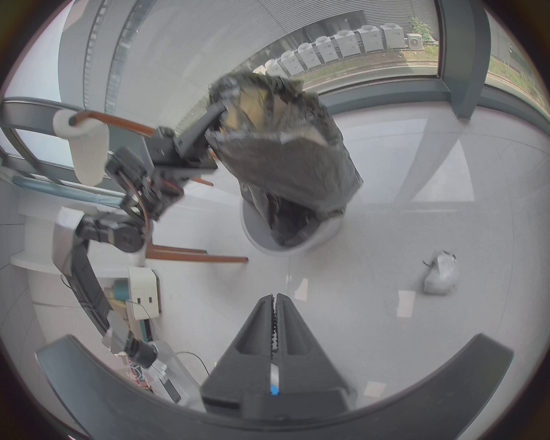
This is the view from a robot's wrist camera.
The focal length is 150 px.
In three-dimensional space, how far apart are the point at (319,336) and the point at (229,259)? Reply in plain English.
A straight line from the point at (319,336) to the point at (229,259) would be 45.4 cm long.

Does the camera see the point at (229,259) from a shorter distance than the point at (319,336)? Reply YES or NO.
NO

